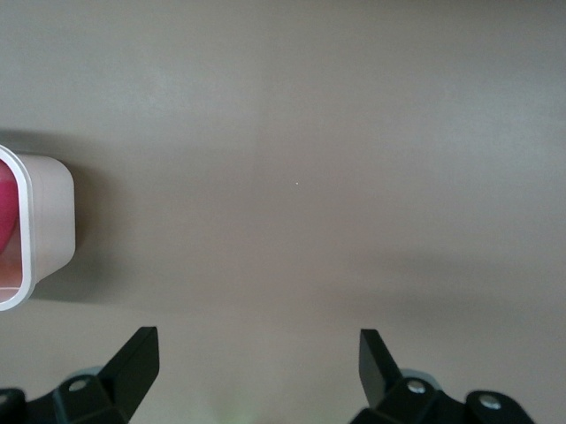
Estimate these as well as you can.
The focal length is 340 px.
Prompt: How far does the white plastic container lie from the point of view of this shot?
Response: It's roughly 484 mm from the lens.

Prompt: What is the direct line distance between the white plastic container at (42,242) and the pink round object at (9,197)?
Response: They're about 87 mm apart.

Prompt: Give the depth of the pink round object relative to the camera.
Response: 495 mm from the camera.

